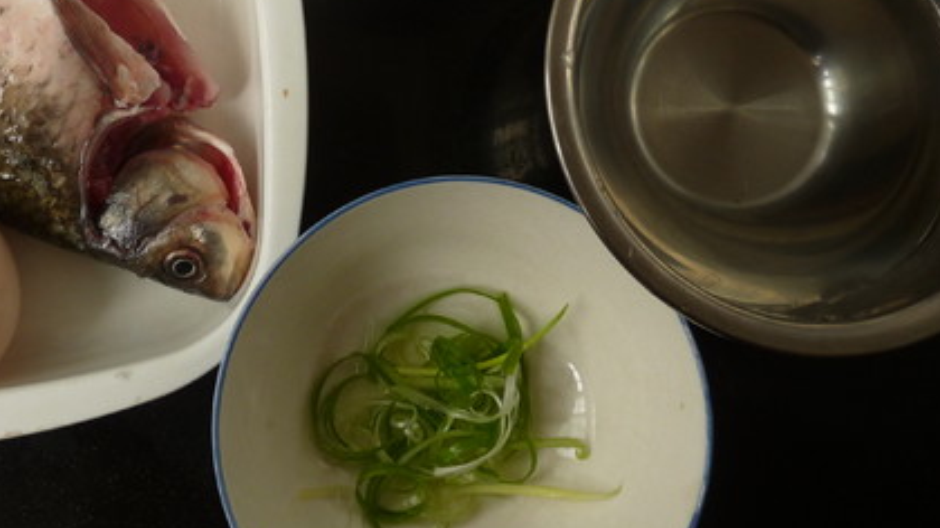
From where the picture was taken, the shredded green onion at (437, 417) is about 11.4 inches away.
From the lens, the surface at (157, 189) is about 11.8 inches away.
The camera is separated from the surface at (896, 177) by 10.9 inches.
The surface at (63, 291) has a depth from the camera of 12.5 inches.
